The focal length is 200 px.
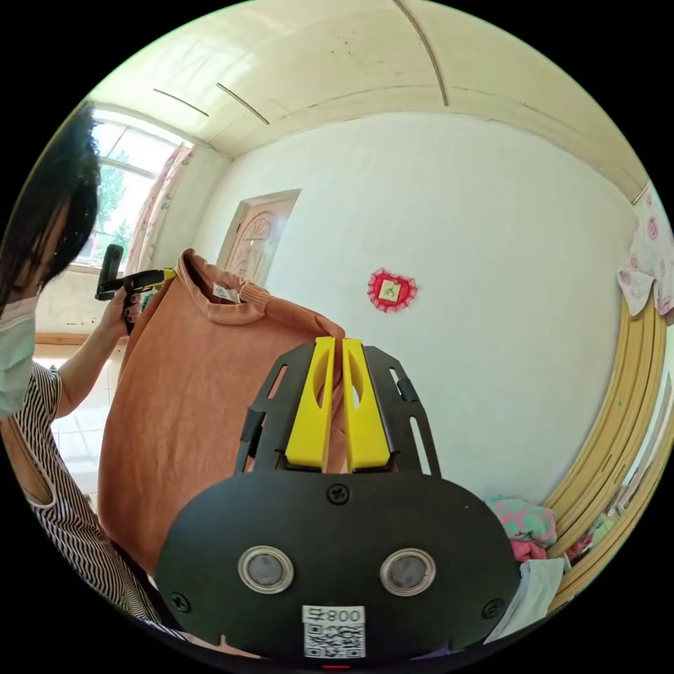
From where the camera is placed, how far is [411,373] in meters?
1.266

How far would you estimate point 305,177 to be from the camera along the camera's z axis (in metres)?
1.782

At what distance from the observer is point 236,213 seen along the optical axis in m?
2.328
